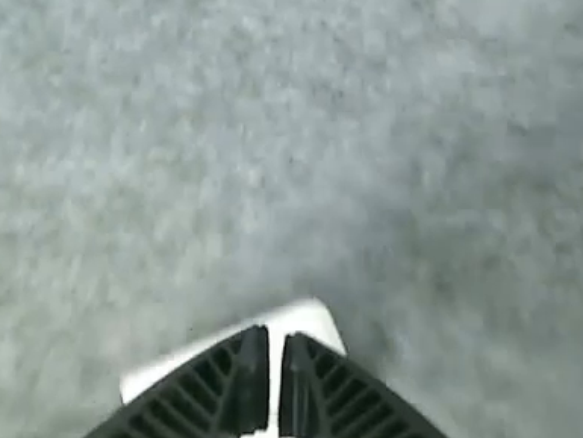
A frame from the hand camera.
Can you tell how far the surface at 147,265 is from the camera, in centimeters? Just the number.
17.0
Can you tell if the surface at 397,219 is more than 40 cm away from the camera?
nope
What's the range from the camera to the surface at 9,18, in centimeters? Just the number.
17.7
